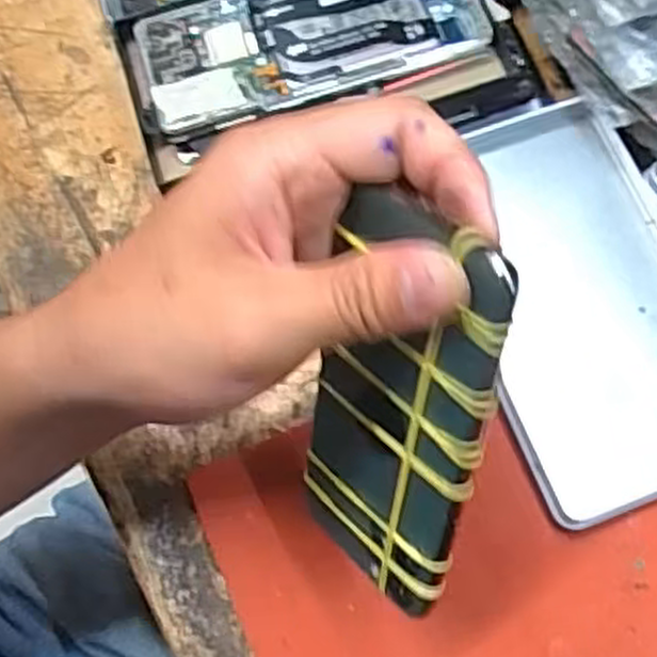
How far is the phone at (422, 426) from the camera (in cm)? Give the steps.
Edge pixels: (432, 207), (383, 594)
Physical size across the line of sight ≈ 12.3 cm
Size in pixels = √((432 - 383)² + (594 - 207)²) = 390 px
Focal length ≈ 840 px
Depth = focal length · physical size / size in pixels = 840 · 12.3 / 390 = 26.5 cm
